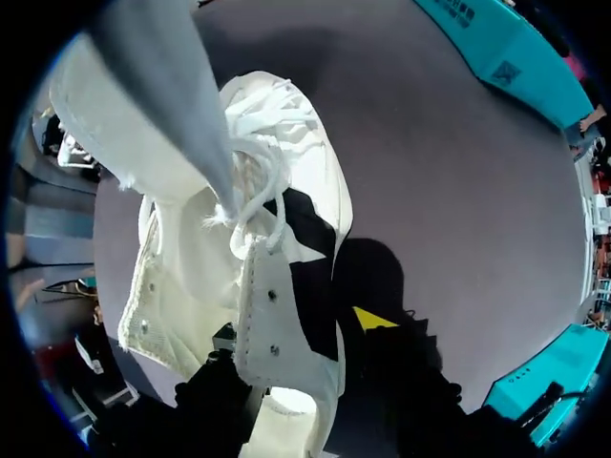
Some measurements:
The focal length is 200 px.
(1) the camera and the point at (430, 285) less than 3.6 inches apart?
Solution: no
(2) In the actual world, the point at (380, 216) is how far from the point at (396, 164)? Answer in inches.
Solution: Straight line: 1.9 inches.
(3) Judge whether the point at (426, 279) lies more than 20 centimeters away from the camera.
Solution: no
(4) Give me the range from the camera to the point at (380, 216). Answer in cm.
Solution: Maybe 15.2 centimeters.
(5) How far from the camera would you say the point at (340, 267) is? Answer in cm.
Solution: Estimated at 15.3 centimeters.
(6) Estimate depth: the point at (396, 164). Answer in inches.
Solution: It's 6.0 inches away.
